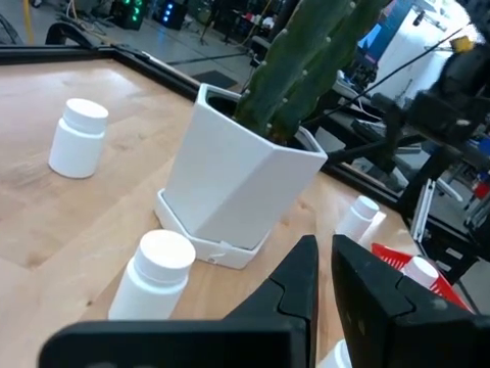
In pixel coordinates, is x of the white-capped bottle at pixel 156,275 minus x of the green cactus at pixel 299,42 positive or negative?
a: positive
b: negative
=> b
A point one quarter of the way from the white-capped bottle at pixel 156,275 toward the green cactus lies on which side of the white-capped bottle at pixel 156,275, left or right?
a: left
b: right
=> b
